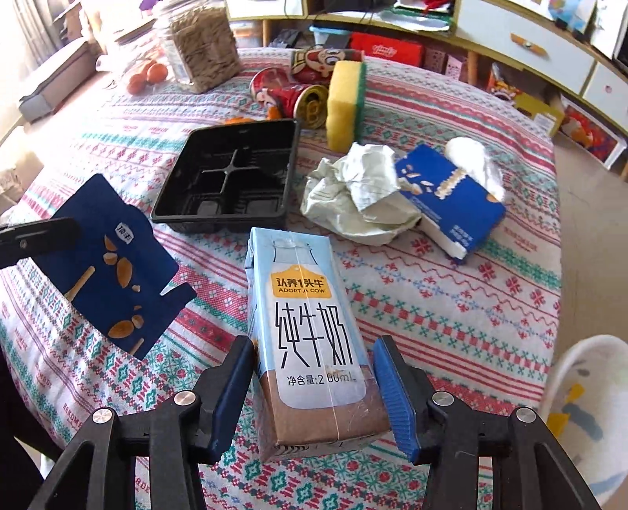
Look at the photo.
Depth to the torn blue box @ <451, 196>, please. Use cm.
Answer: 16.2 cm
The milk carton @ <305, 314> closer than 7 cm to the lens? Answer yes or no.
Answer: No
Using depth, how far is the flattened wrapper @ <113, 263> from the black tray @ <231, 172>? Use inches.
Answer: 4.4 in
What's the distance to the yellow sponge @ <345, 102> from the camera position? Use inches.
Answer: 6.9 in
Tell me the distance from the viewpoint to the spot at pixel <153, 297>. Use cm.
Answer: 13.6 cm
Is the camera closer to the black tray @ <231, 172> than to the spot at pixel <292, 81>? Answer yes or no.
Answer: Yes
